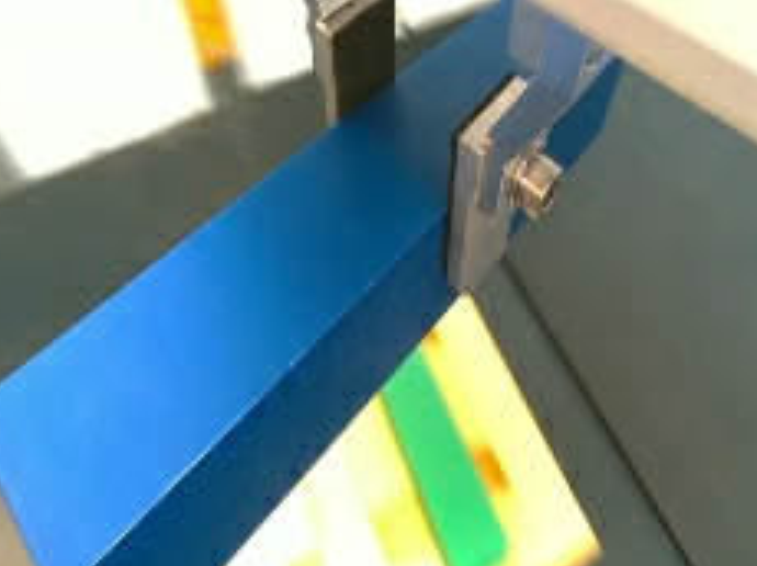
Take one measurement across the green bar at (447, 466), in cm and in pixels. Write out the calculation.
True size ≈ 3.6 cm
Opposite edges: (416, 480), (467, 458)
Size in pixels = sqrt((467 - 416)^2 + (480 - 458)^2) = 56 px
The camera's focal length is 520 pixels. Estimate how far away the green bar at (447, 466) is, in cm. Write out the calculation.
Depth = focal length * true size / size in pixels = 520 * 3.6 / 56 = 33.4 cm
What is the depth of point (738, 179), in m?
0.370
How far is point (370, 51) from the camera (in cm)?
13.6
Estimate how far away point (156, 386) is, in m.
0.093
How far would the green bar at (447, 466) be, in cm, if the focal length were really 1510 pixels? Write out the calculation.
Depth = focal length * true size / size in pixels = 1510 * 3.6 / 56 = 97.1 cm
